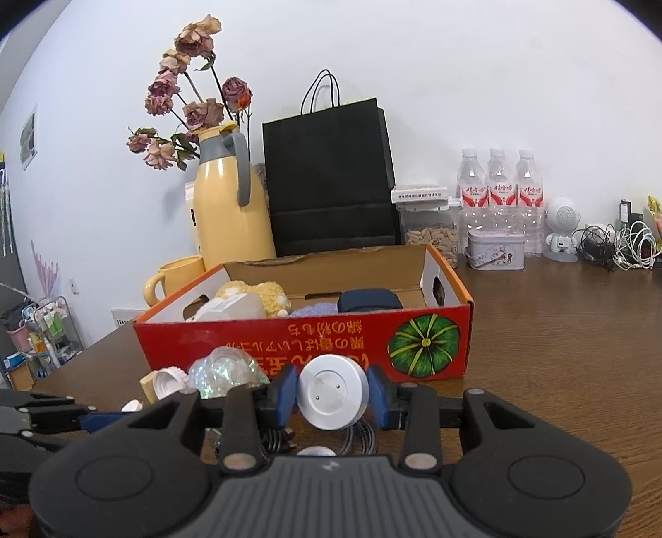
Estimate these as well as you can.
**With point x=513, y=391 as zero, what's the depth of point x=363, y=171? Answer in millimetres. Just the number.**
314

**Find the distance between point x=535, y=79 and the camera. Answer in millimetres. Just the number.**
422

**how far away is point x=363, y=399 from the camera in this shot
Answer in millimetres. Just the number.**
124

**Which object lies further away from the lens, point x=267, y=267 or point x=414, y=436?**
point x=267, y=267

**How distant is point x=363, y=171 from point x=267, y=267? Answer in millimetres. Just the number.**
249

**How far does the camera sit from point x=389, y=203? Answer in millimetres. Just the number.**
531

